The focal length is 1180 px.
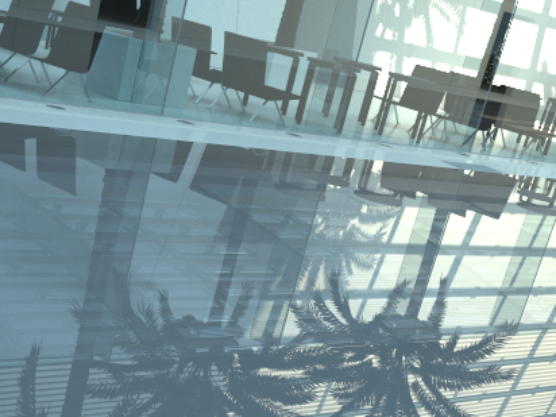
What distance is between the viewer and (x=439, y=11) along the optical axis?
1550cm

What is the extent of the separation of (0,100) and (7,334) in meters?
6.63

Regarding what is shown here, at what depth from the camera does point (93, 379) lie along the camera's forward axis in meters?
4.42

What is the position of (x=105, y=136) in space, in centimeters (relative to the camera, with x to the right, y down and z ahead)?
(-152, -62, 1067)

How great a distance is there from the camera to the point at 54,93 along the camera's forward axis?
11.6 m

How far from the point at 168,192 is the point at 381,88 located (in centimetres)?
684

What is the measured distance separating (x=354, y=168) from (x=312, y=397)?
7.95m

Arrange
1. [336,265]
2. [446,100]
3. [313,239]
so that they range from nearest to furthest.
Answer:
[336,265] < [313,239] < [446,100]

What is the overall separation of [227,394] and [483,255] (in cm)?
503

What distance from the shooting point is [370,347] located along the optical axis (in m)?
5.89

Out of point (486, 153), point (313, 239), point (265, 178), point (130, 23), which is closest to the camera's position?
point (313, 239)

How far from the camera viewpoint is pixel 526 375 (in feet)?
20.0

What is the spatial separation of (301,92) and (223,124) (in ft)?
4.15

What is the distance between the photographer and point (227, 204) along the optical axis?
29.0 ft

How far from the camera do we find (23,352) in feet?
14.8

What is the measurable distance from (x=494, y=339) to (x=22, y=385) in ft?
10.9

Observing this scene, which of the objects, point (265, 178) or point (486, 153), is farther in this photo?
point (486, 153)

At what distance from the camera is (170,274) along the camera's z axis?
6341 mm

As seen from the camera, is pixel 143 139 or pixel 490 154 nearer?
pixel 143 139

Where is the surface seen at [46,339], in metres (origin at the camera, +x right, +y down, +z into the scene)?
(-0.94, 0.51, 4.75)

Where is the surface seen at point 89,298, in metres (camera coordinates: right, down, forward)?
(-0.87, 0.41, 5.49)

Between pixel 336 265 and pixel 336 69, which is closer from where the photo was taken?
pixel 336 265

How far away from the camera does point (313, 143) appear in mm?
13790
